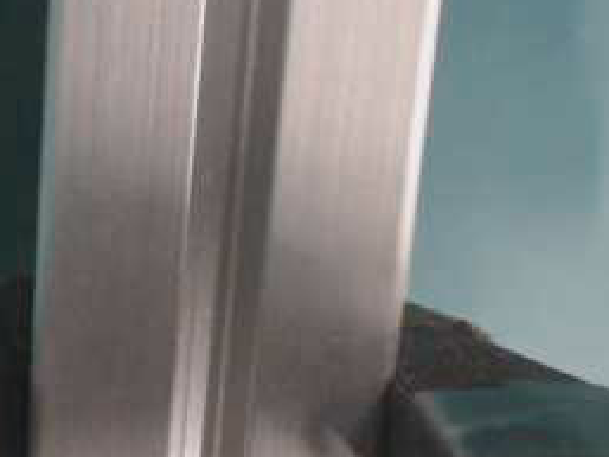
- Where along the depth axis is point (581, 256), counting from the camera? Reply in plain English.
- Roughly 6.4 inches from the viewpoint.
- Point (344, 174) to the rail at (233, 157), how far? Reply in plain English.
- Roughly 0.4 inches.
